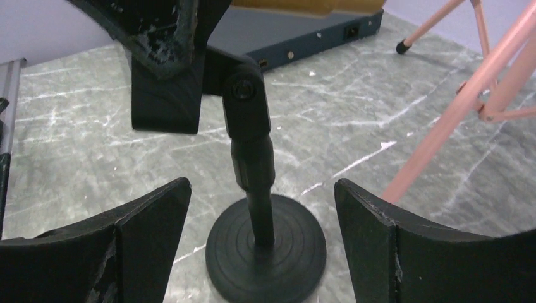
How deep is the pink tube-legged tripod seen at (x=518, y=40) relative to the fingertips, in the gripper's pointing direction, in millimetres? about 90 millimetres
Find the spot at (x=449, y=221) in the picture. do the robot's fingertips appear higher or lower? higher
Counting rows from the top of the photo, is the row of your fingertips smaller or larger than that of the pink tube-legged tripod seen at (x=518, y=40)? larger
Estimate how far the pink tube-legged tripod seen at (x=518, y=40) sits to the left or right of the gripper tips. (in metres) 0.168 metres to the right
